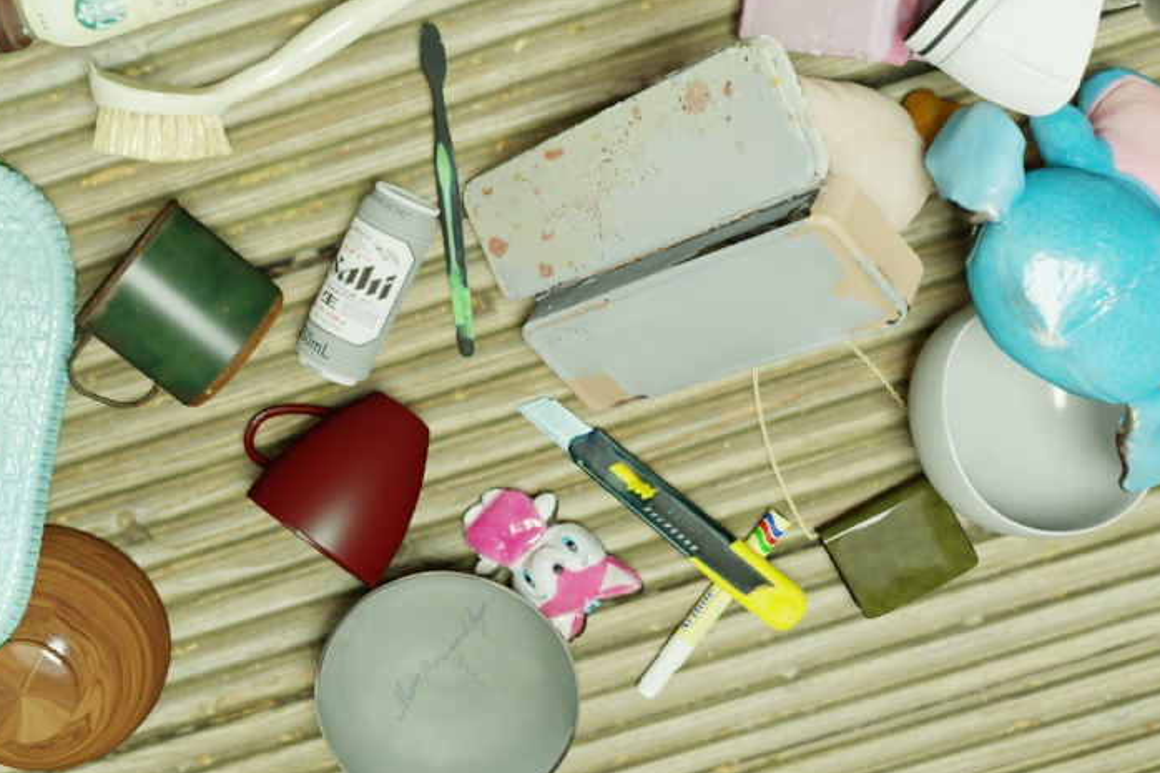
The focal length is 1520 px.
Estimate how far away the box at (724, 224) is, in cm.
76.4
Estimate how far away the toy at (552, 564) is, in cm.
86.4
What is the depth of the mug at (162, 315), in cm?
81.1
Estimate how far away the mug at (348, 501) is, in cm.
84.2
